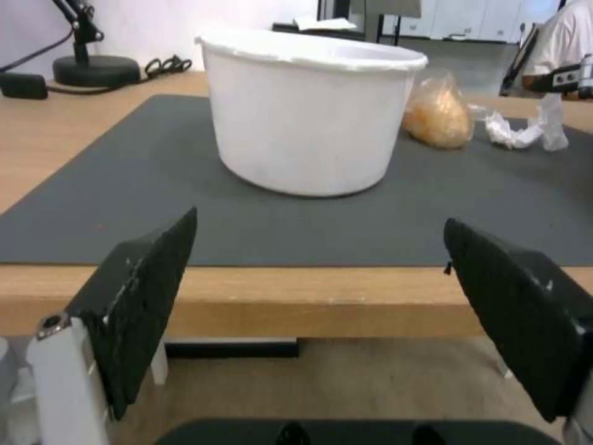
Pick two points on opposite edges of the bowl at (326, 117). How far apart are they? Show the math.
Real size ~ 17.7 cm
Endpoints: (210, 104), (399, 126)
Apparent size = sqrt((399 - 210)**2 + (126 - 104)**2) = 190 px
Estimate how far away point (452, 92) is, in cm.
41.2
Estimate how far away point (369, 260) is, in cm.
21.6
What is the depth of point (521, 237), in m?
0.253
